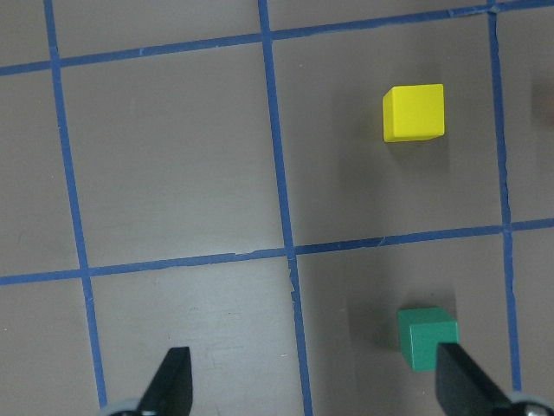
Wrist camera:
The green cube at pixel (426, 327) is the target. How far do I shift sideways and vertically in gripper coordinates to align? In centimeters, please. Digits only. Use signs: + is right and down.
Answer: [13, 9]
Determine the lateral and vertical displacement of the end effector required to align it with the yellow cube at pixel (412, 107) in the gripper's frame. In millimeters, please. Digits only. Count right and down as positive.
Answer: [115, -129]
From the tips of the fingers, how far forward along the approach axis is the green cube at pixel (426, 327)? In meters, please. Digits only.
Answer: 0.24
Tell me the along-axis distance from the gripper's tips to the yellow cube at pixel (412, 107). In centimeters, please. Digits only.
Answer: 25
